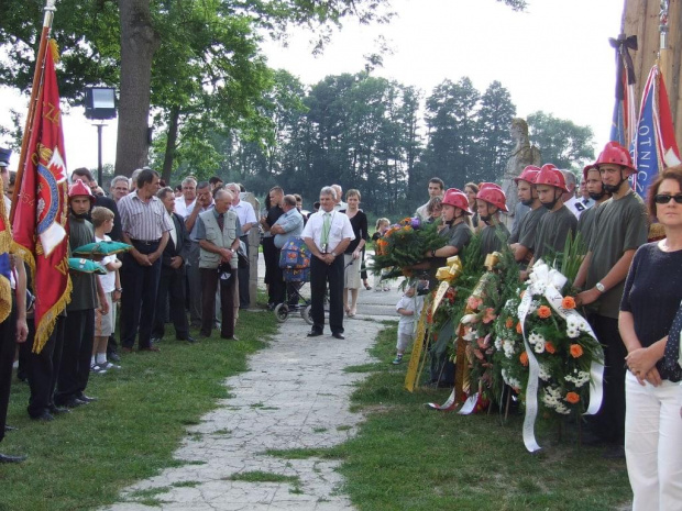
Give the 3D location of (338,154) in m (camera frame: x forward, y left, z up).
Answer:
(77.25, 0.23, 8.41)

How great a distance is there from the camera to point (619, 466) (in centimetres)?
653

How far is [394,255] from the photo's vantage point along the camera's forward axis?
9805 millimetres

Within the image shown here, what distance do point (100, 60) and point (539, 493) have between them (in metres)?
30.6

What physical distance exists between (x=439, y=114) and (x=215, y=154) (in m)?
33.4

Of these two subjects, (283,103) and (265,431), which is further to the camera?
(283,103)

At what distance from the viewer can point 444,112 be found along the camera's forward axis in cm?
7675

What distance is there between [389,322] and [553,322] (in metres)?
9.38

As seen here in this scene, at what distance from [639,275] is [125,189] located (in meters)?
8.92

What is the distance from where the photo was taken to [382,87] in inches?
3135

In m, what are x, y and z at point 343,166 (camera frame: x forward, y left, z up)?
(76.62, -0.23, 7.35)

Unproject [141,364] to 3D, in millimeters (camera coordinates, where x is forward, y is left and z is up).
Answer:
(10891, 2340, -1276)

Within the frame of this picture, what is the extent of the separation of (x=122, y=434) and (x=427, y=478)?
8.65 ft

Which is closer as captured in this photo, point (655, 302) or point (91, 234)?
point (655, 302)

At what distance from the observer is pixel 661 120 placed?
852 centimetres

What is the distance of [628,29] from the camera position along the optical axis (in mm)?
9734

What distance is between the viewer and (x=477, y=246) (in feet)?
30.0

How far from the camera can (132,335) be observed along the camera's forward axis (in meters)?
11.9

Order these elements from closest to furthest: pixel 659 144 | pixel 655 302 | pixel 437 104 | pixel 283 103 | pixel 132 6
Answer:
pixel 655 302 → pixel 659 144 → pixel 132 6 → pixel 283 103 → pixel 437 104

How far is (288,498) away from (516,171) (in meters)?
11.7

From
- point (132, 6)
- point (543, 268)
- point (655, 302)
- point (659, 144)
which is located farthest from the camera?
point (132, 6)

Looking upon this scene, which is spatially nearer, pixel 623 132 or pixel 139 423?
pixel 139 423

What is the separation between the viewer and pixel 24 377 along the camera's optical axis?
980 cm
